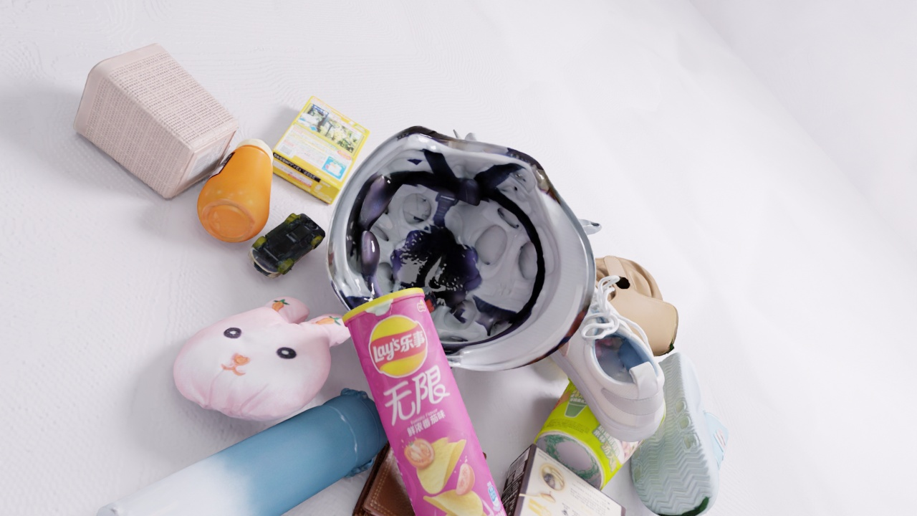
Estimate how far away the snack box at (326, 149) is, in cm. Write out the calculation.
Endpoints: (339, 111), (296, 186)
Physical size ≈ 10.3 cm
Apparent size = √((339 - 296)² + (186 - 111)²) = 86 px
Focal length ≈ 660 px
Distance = focal length × physical size / apparent size = 660 × 10.3 / 86 = 79.0 cm
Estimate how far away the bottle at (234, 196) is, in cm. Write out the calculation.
Endpoints: (241, 141), (241, 242)
Physical size ≈ 10.3 cm
Apparent size = 242 - 141 = 101 px
Distance = focal length × physical size / apparent size = 660 × 10.3 / 101 = 67.3 cm
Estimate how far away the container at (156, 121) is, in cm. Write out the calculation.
Endpoints: (95, 64), (209, 175)
Physical size ≈ 15.4 cm
Apparent size = √((209 - 95)² + (175 - 64)²) = 159 px
Distance = focal length × physical size / apparent size = 660 × 15.4 / 159 = 63.9 cm
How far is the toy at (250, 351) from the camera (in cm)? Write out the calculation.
Endpoints: (179, 392), (347, 328)
Physical size ≈ 15.3 cm
Apparent size = √((347 - 179)² + (392 - 328)²) = 180 px
Distance = focal length × physical size / apparent size = 660 × 15.3 / 180 = 56.1 cm
